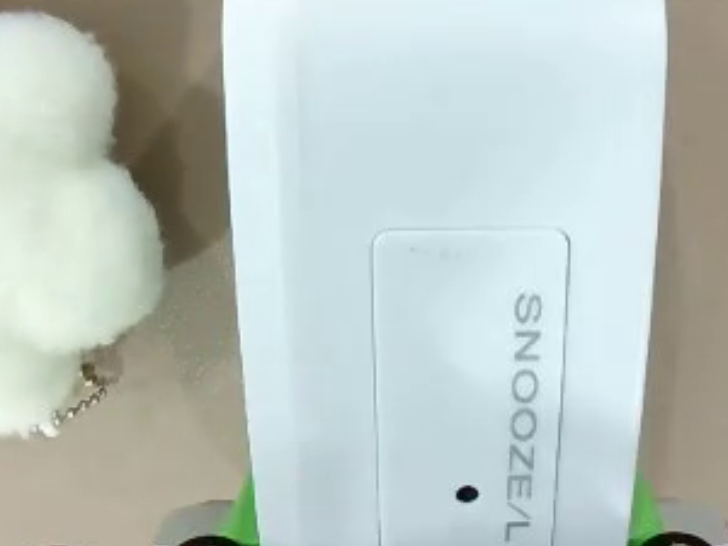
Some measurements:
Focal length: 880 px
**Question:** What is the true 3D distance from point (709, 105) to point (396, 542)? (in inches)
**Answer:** Approx. 4.0 inches.

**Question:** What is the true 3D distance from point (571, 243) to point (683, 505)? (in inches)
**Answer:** Approx. 2.2 inches.

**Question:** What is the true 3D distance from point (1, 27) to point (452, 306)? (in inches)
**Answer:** Approx. 3.9 inches.

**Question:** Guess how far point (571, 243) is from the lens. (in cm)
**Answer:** Approx. 9.5 centimetres.

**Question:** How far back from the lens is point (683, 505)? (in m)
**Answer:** Approx. 0.124 metres.

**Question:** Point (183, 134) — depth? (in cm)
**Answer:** Approx. 17.3 centimetres.

